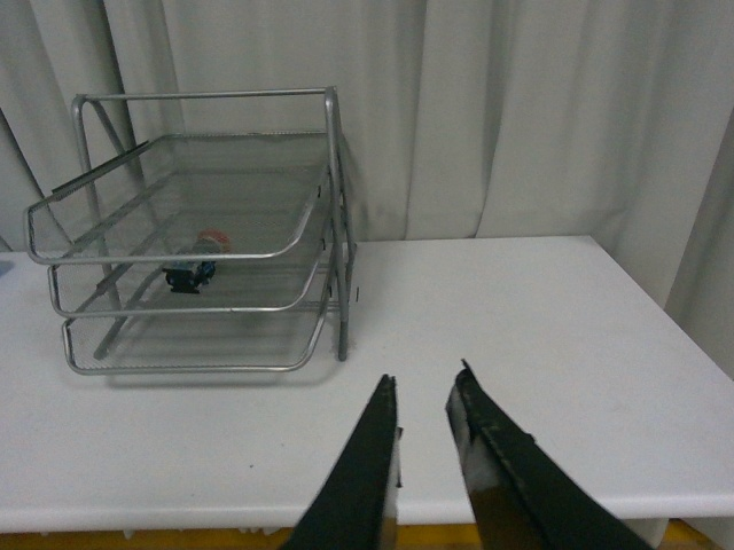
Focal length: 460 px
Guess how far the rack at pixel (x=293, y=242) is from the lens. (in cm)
~38.0 cm
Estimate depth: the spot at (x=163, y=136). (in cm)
~63.0 cm
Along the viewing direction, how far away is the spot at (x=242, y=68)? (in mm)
~591 mm
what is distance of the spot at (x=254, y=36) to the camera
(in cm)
~57.3 cm
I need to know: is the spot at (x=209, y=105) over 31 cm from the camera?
yes
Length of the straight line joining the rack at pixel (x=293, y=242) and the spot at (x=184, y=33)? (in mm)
~377 mm
